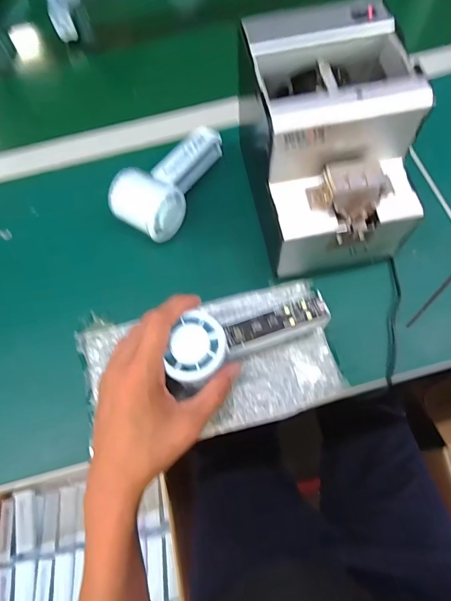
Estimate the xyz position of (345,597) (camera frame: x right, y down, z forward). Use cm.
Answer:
(12.0, 29.7, 37.2)

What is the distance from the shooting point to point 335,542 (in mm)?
446

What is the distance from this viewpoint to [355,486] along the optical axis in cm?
52.5

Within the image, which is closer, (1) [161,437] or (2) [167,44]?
(1) [161,437]

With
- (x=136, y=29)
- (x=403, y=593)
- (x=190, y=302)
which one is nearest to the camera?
(x=190, y=302)

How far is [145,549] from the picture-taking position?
0.679 meters

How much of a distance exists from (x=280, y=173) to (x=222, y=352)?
15.9 cm

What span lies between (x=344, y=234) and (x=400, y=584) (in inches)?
15.00

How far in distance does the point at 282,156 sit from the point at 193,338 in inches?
6.39

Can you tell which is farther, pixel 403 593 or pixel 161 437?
pixel 403 593

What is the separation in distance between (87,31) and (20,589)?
3.263 ft

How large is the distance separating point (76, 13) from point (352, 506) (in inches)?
33.82

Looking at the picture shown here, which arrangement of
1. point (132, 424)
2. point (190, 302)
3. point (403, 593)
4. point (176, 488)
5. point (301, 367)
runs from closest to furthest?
point (132, 424)
point (190, 302)
point (301, 367)
point (403, 593)
point (176, 488)

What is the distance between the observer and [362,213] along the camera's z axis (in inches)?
12.41

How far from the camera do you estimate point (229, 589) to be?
0.404 meters

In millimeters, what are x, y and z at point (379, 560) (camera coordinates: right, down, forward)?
(174, 296, 422)

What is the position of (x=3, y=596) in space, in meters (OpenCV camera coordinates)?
(-0.391, 0.521, 0.655)

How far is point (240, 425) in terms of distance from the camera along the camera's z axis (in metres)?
0.323

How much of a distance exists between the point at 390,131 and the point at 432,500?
465 mm

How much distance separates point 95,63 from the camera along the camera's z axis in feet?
4.000

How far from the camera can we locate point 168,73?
4.300 ft

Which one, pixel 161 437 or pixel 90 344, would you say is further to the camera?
pixel 90 344

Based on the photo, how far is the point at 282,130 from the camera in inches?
10.83
